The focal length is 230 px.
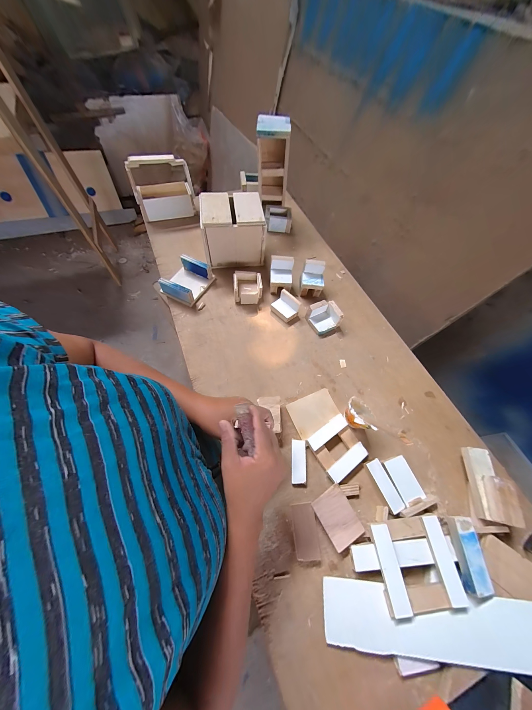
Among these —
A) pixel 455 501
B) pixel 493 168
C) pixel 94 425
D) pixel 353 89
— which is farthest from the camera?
pixel 353 89

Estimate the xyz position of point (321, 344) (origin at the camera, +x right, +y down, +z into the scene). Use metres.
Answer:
(0.140, -0.026, 0.563)

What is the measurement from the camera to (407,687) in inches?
12.22

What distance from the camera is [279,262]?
588 mm

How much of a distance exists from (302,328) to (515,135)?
58.3cm

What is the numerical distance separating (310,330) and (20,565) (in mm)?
549

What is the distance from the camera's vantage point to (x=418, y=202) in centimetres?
69.3

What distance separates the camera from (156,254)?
2.164ft

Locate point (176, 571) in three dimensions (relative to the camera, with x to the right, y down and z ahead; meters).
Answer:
(-0.077, 0.185, 0.193)

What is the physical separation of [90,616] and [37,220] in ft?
7.510

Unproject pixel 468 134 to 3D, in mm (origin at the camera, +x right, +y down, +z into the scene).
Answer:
(479, -523, 534)

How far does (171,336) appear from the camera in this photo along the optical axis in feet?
4.557

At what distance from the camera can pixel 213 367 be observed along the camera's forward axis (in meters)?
0.517

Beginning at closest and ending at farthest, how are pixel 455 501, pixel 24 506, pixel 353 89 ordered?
pixel 24 506 < pixel 455 501 < pixel 353 89

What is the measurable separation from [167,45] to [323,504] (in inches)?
109.51

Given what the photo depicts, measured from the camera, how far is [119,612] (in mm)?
150

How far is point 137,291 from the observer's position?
1.539 metres

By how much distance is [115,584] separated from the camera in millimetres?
155

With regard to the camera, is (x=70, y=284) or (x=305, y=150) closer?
(x=305, y=150)

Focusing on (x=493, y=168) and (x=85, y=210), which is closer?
(x=493, y=168)

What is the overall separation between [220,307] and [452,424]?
0.600 metres

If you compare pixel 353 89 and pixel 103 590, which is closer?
pixel 103 590

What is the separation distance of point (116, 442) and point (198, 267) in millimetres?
499
